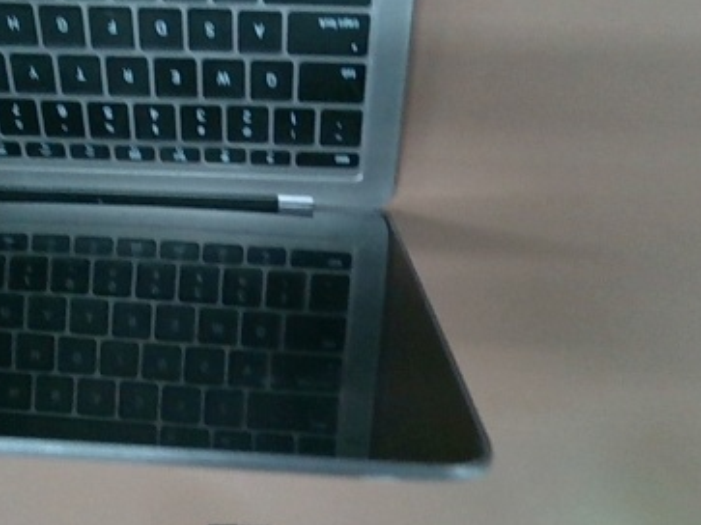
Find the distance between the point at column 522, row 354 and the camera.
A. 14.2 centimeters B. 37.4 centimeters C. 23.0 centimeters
B
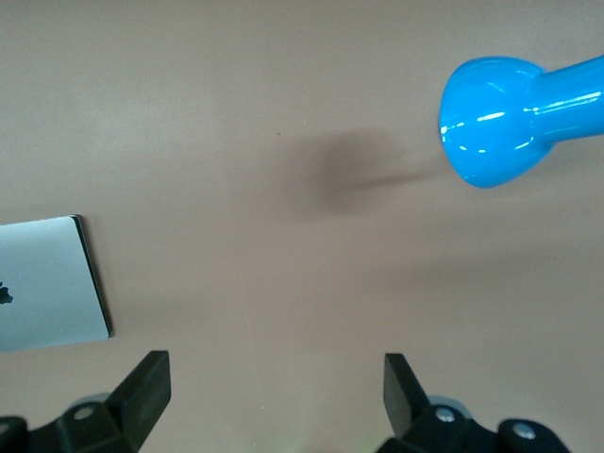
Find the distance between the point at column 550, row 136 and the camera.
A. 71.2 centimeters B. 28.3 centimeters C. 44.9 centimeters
B
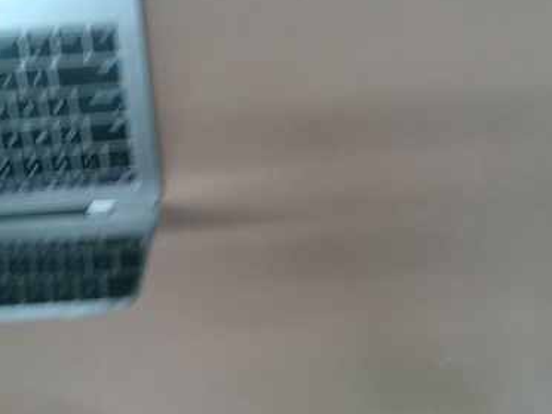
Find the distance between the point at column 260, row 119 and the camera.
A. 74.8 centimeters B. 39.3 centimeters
B
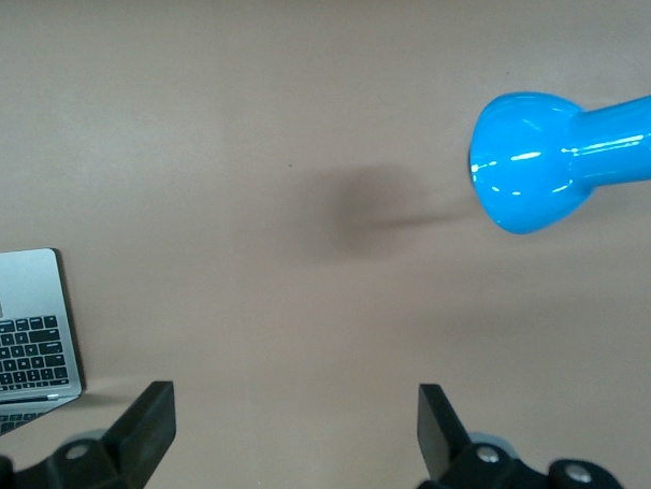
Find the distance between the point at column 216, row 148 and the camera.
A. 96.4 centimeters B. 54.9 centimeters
B
